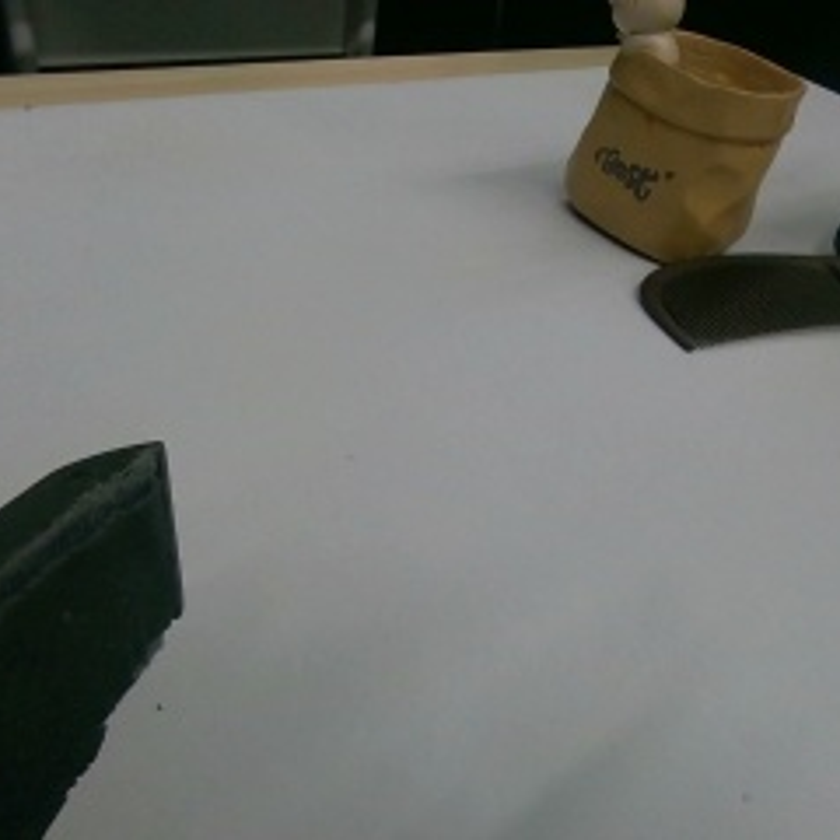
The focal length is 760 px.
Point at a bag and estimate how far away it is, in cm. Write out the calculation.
Location: (684, 148)
Endpoints: (600, 109), (759, 180)
Size in pixels = √((759 - 600)² + (180 - 109)²) = 174 px
True size ≈ 7.3 cm
Depth = focal length × true size / size in pixels = 760 × 7.3 / 174 = 31.9 cm
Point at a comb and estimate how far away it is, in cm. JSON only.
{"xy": [761, 299], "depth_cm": 31.5}
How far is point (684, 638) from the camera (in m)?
0.187
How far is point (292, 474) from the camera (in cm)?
20.2
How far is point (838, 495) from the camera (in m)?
0.240
